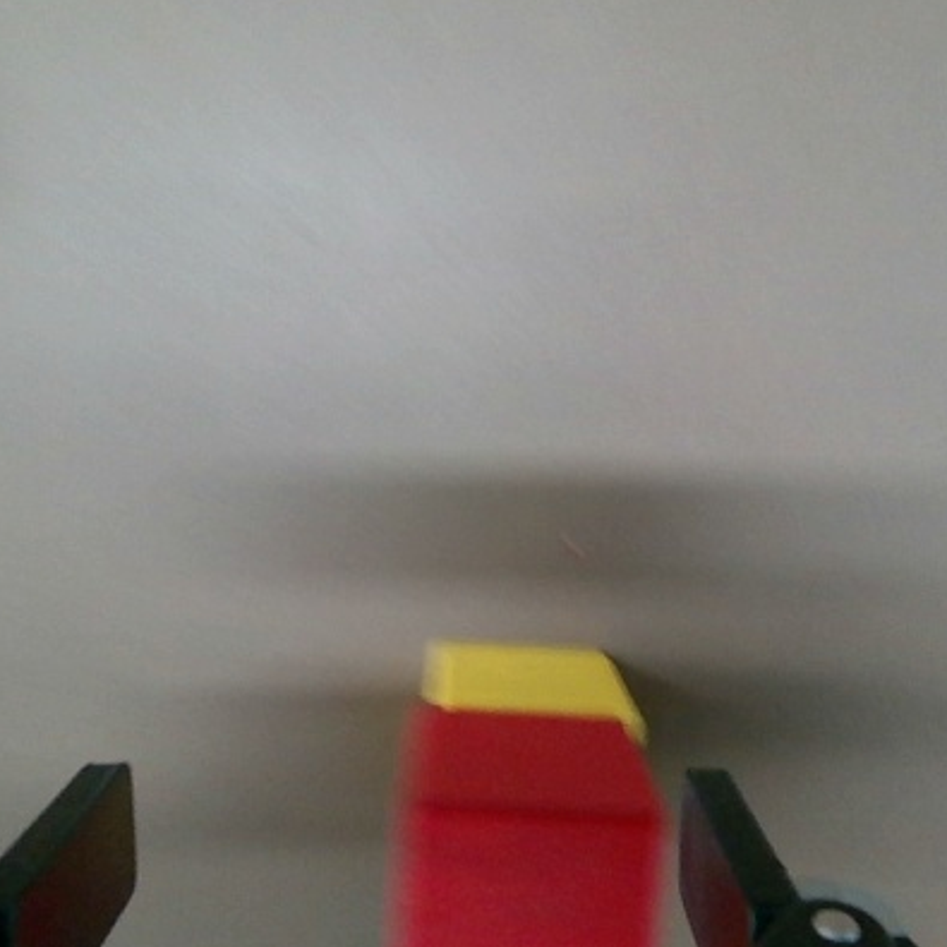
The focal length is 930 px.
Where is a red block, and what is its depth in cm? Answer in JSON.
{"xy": [533, 816], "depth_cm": 17.5}
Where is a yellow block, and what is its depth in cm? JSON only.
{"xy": [468, 677], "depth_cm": 24.4}
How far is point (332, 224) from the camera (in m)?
0.26
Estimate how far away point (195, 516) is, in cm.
26.4
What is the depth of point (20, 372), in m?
0.26
